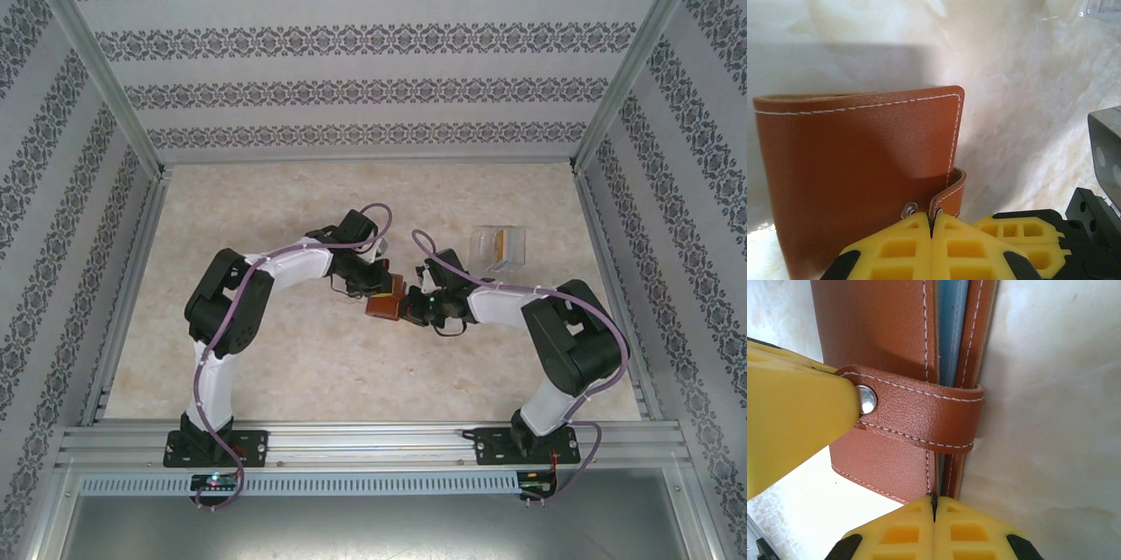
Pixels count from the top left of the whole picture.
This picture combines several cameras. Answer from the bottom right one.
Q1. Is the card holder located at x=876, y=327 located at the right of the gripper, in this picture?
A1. No.

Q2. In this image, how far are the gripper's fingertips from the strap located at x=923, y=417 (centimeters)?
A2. Approximately 4.4 centimeters.

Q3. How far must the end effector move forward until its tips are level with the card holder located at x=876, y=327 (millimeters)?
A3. Approximately 17 millimeters.

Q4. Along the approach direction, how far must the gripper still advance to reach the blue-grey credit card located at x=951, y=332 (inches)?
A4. Approximately 0.4 inches.

